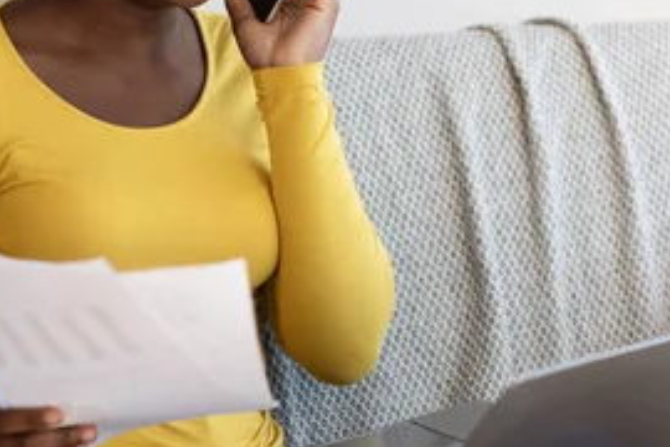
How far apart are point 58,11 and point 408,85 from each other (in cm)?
41

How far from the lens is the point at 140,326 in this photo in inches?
53.9

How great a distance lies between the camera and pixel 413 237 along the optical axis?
2.07m

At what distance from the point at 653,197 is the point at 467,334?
0.24 meters

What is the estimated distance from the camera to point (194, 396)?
144 centimetres

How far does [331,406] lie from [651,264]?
0.35 metres

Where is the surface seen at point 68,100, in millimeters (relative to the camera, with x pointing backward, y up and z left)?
(-1818, 105, 228)

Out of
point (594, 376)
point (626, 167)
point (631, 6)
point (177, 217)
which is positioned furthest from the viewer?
point (631, 6)

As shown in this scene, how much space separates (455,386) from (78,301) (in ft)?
2.47

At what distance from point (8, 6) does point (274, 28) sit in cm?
24

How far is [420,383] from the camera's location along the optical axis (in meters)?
2.05

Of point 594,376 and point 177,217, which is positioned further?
point 177,217

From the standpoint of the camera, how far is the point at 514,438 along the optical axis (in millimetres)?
1530

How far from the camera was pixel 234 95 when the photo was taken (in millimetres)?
1930

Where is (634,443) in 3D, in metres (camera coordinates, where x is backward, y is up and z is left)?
(-1.68, -0.17, -0.23)

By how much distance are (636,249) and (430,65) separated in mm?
276

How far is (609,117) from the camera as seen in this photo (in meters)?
2.15

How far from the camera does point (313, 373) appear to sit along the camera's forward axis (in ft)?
6.35

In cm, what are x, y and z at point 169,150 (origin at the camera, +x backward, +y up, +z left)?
(-183, 6, 14)

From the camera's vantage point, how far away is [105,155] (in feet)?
5.88

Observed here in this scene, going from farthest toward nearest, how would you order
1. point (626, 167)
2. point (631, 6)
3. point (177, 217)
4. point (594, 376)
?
1. point (631, 6)
2. point (626, 167)
3. point (177, 217)
4. point (594, 376)

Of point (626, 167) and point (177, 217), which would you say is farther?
point (626, 167)
